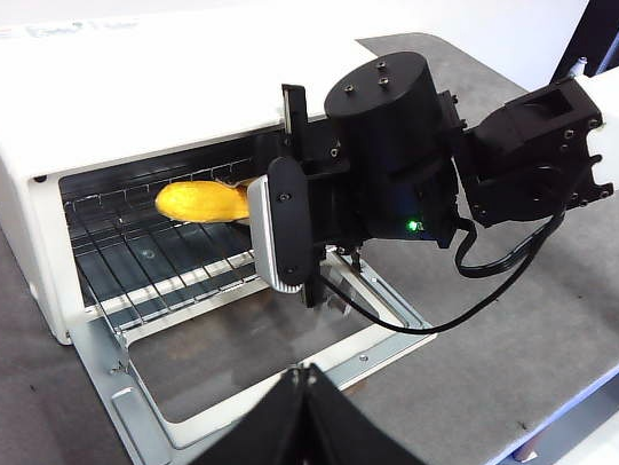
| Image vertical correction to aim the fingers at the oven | up |
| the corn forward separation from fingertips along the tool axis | 26.2 cm |
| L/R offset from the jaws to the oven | left by 11.4 cm |
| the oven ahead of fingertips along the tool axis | 32.9 cm |
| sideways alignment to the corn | left by 7.4 cm |
